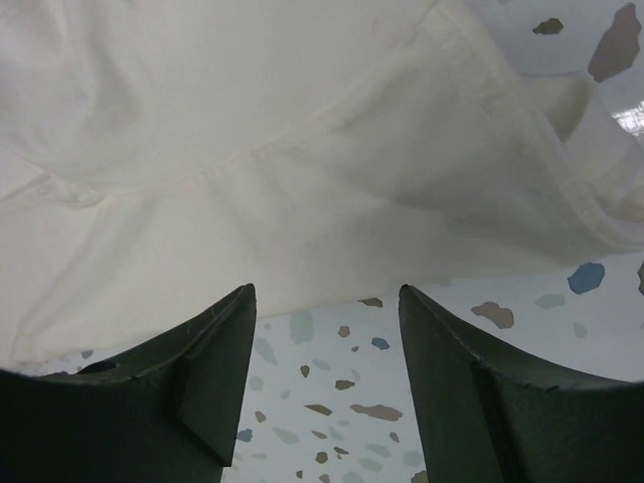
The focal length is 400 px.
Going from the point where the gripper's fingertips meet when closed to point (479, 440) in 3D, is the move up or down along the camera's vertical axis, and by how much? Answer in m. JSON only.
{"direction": "down", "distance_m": 0.017}

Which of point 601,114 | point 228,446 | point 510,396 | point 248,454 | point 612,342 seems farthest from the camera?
point 248,454

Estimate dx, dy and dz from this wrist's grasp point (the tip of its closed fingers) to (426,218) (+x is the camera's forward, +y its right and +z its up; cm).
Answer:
(2.7, 4.4, 3.1)

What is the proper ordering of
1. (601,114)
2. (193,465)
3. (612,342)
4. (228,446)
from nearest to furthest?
(193,465)
(228,446)
(601,114)
(612,342)

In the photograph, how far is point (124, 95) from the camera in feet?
0.65

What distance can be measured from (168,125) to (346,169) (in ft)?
0.31

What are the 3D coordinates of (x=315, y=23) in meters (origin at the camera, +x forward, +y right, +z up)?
(0.157, -0.006, 0.089)

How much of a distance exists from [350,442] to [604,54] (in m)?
0.24

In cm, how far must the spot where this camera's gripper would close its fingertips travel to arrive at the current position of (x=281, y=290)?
7.6

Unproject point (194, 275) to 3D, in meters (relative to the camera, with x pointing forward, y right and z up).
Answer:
(0.237, -0.081, -0.016)

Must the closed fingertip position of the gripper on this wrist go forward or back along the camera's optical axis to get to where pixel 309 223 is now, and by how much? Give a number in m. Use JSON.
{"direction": "forward", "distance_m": 0.048}

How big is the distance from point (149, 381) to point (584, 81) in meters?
0.16

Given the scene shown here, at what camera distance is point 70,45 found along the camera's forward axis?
0.20 m

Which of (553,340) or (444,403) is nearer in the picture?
(444,403)

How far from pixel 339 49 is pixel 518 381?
142mm

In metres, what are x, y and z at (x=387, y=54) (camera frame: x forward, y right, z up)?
(0.153, 0.022, 0.075)

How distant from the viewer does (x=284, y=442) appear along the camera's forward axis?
0.922 feet

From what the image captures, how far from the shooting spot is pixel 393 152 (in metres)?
0.17

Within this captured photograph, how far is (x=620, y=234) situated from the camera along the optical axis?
15.3 cm

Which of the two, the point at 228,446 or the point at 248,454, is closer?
the point at 228,446

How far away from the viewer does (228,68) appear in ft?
0.58

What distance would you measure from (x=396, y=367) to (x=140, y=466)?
0.558ft

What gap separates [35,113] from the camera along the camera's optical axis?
224 millimetres

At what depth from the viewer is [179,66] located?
183 millimetres

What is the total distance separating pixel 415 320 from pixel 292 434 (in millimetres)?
192

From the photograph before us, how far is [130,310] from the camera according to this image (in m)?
0.27

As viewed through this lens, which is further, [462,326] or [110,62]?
[110,62]
